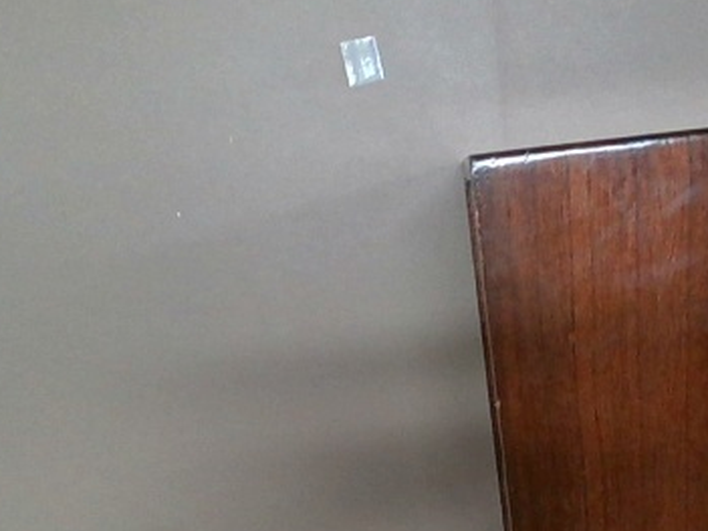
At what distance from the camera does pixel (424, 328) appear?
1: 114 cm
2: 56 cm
2: 56 cm
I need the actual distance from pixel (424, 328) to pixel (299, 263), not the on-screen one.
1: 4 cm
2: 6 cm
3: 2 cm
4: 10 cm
4: 10 cm
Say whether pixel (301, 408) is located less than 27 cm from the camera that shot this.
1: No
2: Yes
1: No
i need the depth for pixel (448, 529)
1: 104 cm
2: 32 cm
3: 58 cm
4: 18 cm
3: 58 cm
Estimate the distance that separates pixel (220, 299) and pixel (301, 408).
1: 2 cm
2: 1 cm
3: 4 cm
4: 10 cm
4: 10 cm
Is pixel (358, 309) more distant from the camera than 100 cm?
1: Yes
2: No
2: No
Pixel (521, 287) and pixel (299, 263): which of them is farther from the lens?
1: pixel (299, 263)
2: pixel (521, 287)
1: pixel (299, 263)
